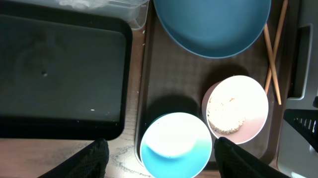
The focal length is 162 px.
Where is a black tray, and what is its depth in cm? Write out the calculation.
Location: (59, 74)
Opposite edges: (63, 139), (66, 10)
Size in pixels = √((66 − 63)² + (139 − 10)²) = 129 px
Real size ≈ 19.5 cm
Distance from the camera = focal length × real size ÷ size in pixels = 162 × 19.5 ÷ 129 = 24.5 cm
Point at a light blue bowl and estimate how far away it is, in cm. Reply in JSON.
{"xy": [175, 145], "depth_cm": 30.6}
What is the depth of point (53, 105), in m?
0.264
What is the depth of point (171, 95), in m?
0.299
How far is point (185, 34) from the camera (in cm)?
29.2
